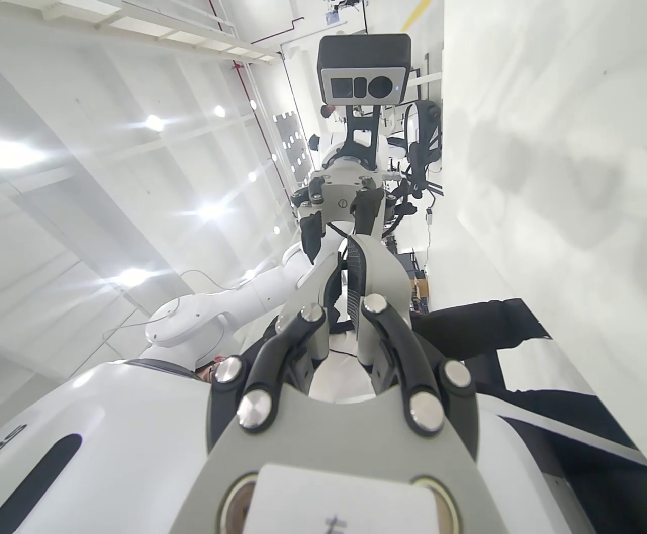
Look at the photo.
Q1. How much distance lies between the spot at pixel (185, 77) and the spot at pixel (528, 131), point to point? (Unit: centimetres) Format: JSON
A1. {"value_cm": 634}

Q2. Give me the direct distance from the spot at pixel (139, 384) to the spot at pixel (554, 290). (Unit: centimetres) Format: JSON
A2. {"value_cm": 48}

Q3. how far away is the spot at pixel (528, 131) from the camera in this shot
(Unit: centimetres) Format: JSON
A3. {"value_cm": 18}

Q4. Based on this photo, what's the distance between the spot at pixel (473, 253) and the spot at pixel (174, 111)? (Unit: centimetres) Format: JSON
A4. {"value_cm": 559}

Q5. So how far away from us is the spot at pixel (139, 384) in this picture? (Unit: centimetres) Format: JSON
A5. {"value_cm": 30}

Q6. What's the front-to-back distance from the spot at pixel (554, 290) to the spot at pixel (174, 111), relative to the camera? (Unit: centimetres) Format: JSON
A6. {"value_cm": 409}

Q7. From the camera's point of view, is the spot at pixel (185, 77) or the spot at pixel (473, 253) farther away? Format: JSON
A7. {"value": "spot at pixel (185, 77)"}

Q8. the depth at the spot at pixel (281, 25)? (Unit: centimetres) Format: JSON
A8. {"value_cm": 529}

